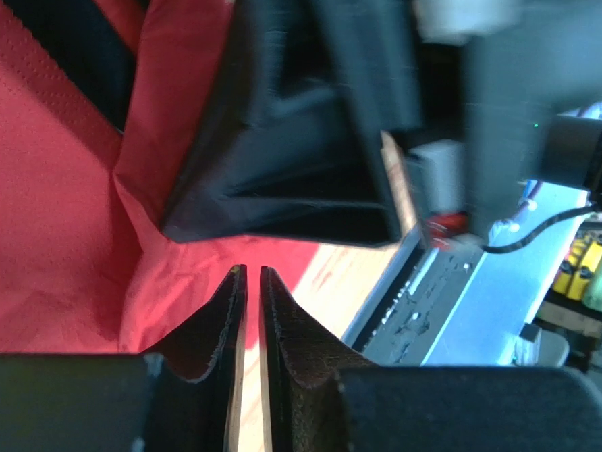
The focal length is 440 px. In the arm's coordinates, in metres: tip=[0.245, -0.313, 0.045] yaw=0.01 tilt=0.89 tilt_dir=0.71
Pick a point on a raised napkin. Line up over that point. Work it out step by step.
Raised napkin: pixel (40, 230)
Going straight down, the gripper lands at: (191, 248)
Offset right in the image ≈ -0.055 m
Offset up in the image ≈ 0.023 m
Image right, in the arm's axes = (cos(yaw), sin(yaw)) = (cos(0.01), sin(0.01)) = (1.000, 0.010)
Image up, in the arm's axes = (-sin(yaw), cos(yaw)) = (-0.010, 1.000)
Move = offset right × image right + offset up × image up = -0.055 × (1.000, 0.010) + 0.023 × (-0.010, 1.000) = (-0.055, 0.022) m
New position = tip + move = (0.245, -0.313) + (-0.055, 0.022) = (0.190, -0.291) m
Distance to move = √((-0.055)² + 0.022²) = 0.059 m
Already lined up (within 0.02 m)? 0.059 ≥ 0.02, so no
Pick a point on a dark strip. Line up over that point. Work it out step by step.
Dark strip: pixel (85, 47)
Going straight down, the gripper lands at: (191, 248)
Offset right in the image ≈ -0.037 m
Offset up in the image ≈ 0.073 m
Image right, in the arm's axes = (cos(yaw), sin(yaw)) = (cos(0.01), sin(0.01)) = (1.000, 0.010)
Image up, in the arm's axes = (-sin(yaw), cos(yaw)) = (-0.010, 1.000)
Move = offset right × image right + offset up × image up = -0.037 × (1.000, 0.010) + 0.073 × (-0.010, 1.000) = (-0.038, 0.073) m
New position = tip + move = (0.245, -0.313) + (-0.038, 0.073) = (0.207, -0.240) m
Distance to move = √((-0.038)² + 0.073²) = 0.082 m
Already lined up (within 0.02 m)? 0.082 ≥ 0.02, so no
